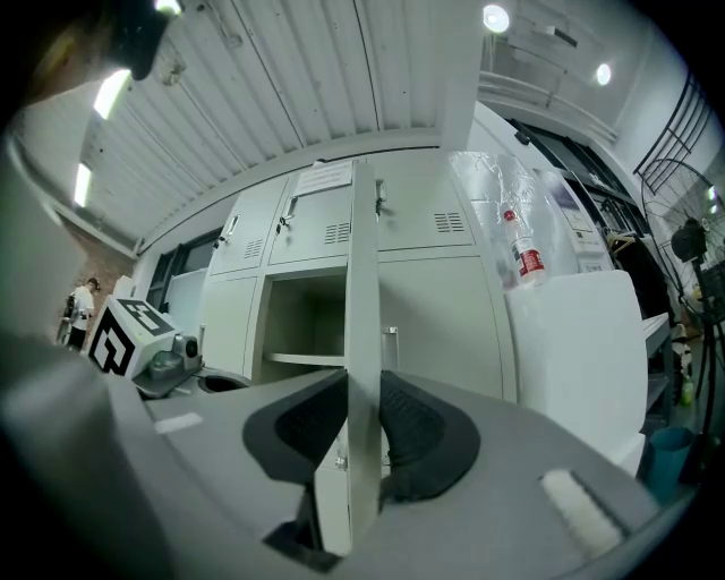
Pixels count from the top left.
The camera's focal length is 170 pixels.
Calculate the distance from the open locker door at pixel (363, 232) to the spot at (364, 343). -> 8.2 cm
Calculate the distance from the spot at (409, 305) to the spot at (433, 431). -> 28.8 cm
Calculate the distance from the spot at (407, 272) to the spot at (314, 258). -> 23.3 cm
Calculate the distance from the spot at (403, 239) to the spot at (325, 373). -> 35.9 cm
Where along the depth axis is the spot at (409, 305), counting from the camera? -> 34.1 cm
